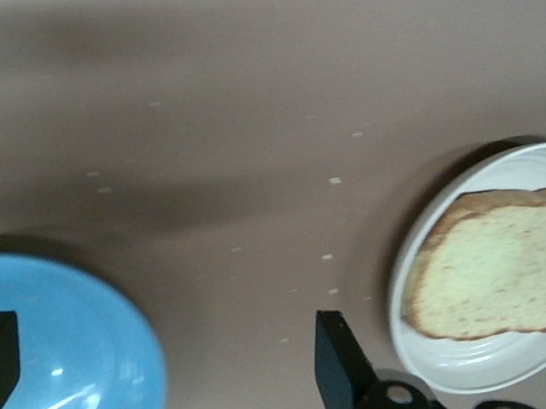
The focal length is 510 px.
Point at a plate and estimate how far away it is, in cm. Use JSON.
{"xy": [486, 365], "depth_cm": 38.7}
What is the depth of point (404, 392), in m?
0.10
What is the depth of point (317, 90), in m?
0.29
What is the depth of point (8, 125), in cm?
25.4
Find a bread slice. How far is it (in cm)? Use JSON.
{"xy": [495, 261], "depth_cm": 34.7}
